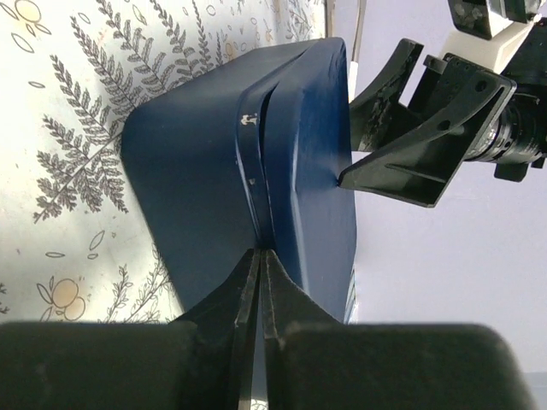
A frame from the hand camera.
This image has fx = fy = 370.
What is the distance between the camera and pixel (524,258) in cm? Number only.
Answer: 62.5
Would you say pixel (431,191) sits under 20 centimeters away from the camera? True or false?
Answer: false
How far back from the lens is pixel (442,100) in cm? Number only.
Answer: 28.2
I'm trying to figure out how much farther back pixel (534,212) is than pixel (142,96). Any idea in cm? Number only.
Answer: 44.0
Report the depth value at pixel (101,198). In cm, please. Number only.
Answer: 13.7
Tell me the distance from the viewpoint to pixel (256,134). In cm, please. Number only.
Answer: 13.1
